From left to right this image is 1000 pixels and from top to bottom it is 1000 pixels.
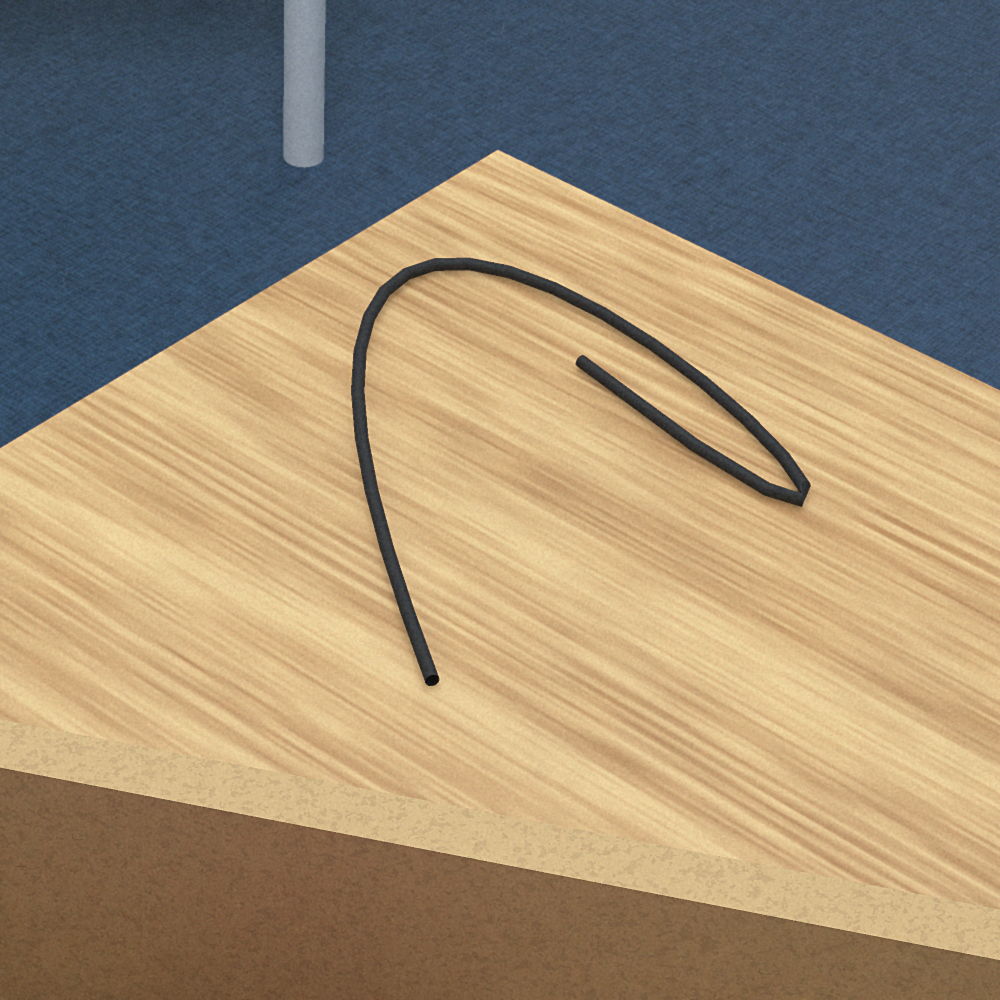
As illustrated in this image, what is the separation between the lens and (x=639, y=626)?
27.47 inches

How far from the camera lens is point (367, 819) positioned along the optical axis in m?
0.54

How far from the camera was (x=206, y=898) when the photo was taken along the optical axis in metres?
0.55

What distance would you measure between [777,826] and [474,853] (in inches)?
5.24

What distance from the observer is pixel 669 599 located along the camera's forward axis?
70.6 cm

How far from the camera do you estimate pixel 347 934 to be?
55.0 cm

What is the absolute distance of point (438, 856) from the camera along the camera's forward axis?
0.53 metres

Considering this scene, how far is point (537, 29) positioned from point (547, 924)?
1744 millimetres

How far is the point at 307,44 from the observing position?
6.560ft

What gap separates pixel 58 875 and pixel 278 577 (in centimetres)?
16.0

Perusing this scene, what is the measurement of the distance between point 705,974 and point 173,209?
4.998 feet

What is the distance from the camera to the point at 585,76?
7.137 feet

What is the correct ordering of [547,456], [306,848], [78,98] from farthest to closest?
[78,98] → [547,456] → [306,848]

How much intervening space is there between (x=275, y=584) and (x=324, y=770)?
6.5 centimetres

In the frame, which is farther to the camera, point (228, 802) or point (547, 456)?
point (547, 456)

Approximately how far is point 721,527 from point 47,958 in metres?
0.23

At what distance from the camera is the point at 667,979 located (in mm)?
539

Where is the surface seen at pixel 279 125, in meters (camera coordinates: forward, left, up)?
(2.101, 0.157, 0.266)

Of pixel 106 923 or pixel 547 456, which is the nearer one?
pixel 106 923

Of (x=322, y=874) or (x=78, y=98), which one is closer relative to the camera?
(x=322, y=874)

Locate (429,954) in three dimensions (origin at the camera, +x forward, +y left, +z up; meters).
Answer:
(0.548, 0.013, -0.084)

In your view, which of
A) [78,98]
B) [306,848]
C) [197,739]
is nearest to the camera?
[306,848]

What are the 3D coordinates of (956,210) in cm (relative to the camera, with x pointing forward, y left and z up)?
(205.6, -31.7, 20.1)
